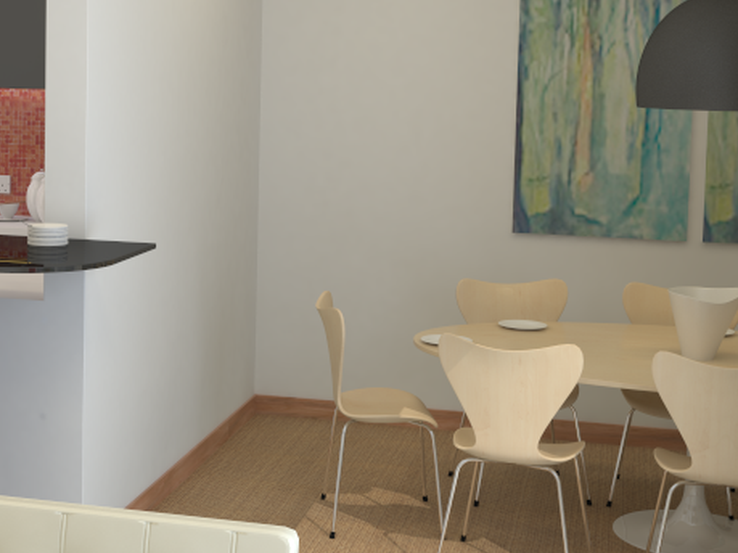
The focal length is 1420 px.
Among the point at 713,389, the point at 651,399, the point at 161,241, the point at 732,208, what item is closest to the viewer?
the point at 713,389

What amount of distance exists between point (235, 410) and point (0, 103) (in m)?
2.14

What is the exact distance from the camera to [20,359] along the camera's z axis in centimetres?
511

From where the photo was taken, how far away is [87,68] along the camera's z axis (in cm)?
491

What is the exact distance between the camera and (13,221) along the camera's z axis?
7435 mm

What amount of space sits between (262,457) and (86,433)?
5.73 feet

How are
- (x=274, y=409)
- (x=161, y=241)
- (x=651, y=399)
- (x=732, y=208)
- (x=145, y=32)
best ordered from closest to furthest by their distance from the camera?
(x=145, y=32), (x=161, y=241), (x=651, y=399), (x=732, y=208), (x=274, y=409)

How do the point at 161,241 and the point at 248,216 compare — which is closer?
the point at 161,241

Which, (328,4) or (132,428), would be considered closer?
(132,428)

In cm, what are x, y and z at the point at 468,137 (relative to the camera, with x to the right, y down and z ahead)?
(50, -70, 720)

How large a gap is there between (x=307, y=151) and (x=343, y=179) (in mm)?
232

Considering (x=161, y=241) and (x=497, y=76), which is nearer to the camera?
(x=161, y=241)

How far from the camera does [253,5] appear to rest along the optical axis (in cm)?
710

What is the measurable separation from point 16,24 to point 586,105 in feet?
9.55

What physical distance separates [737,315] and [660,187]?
34.7 inches

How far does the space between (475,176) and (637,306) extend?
1.14 m

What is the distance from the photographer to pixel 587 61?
277 inches

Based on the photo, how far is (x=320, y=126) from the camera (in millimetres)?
7322

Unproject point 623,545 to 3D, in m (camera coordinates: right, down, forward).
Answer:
(0.98, 1.04, 5.79)

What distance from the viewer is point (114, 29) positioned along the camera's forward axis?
5157 millimetres

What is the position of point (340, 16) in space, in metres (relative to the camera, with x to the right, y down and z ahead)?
(-0.15, -1.33, 7.22)

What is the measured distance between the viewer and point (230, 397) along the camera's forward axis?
7109 millimetres

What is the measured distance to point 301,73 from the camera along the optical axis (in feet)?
23.9
